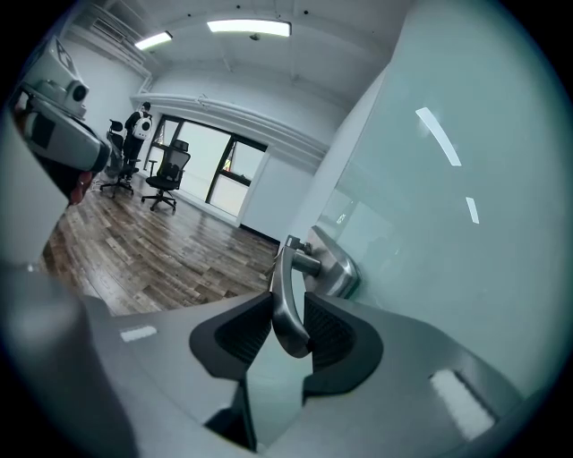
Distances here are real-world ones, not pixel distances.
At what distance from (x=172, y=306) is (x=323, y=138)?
9.832 feet

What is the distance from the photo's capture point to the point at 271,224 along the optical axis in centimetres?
268.2

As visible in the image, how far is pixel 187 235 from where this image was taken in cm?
168.4

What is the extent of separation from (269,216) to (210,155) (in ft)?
6.313

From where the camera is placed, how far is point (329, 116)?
197.4 centimetres

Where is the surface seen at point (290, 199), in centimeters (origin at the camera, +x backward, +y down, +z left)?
(-253.4, -50.1, -4.8)

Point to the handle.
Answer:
(284, 294)

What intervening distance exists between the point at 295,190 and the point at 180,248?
2066mm

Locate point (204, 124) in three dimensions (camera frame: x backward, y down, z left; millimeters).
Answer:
(-2330, -2291, 1880)

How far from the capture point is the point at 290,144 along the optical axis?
220.8 cm

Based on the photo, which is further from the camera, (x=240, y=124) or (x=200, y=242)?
(x=240, y=124)

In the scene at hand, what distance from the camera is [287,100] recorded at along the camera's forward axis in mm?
1928

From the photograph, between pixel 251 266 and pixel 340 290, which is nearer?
pixel 340 290

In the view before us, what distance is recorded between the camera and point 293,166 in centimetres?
237.5

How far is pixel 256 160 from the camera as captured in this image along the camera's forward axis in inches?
100.54

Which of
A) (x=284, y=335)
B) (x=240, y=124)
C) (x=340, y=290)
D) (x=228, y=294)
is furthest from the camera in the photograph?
(x=240, y=124)

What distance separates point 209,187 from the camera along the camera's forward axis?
8.890 ft

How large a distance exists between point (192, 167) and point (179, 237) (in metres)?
1.981
